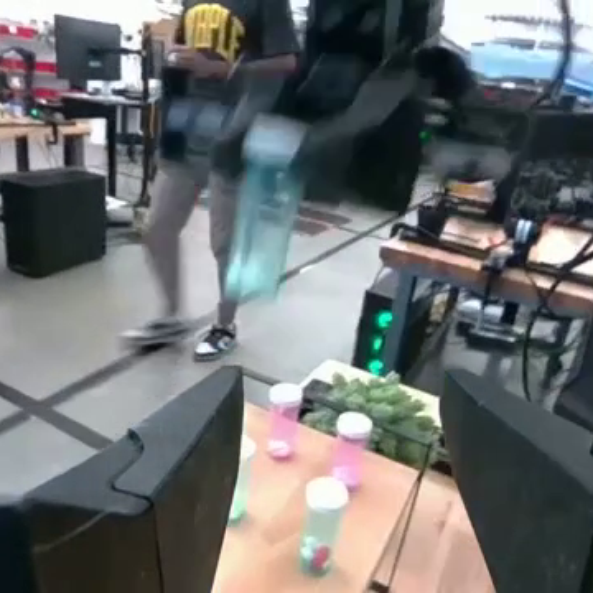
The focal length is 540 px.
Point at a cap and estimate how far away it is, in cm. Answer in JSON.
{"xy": [326, 491], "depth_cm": 34.1}
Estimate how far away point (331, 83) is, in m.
0.242
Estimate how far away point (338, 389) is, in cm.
61.8
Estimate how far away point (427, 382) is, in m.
2.318
